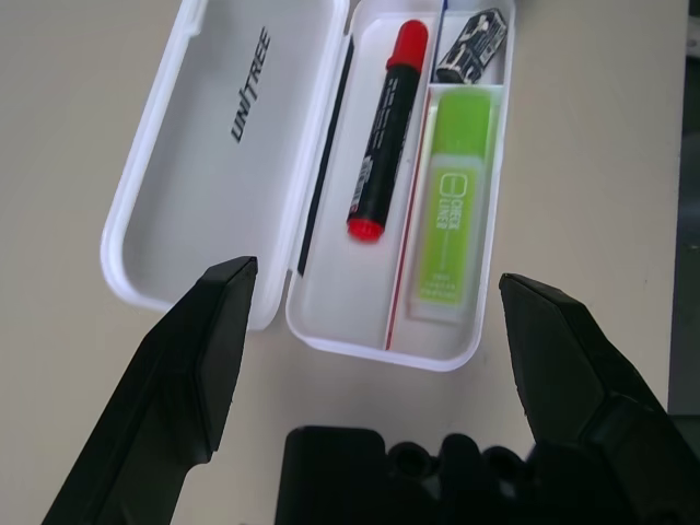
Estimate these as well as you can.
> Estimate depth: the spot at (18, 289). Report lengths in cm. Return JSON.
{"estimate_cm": 24.6}
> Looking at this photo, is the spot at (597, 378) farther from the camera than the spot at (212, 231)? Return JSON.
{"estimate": false}
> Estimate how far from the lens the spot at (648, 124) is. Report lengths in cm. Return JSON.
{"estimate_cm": 20.1}
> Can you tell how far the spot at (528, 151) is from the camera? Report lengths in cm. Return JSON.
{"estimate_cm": 21.0}
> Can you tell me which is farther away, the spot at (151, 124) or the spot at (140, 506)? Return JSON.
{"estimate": "spot at (151, 124)"}
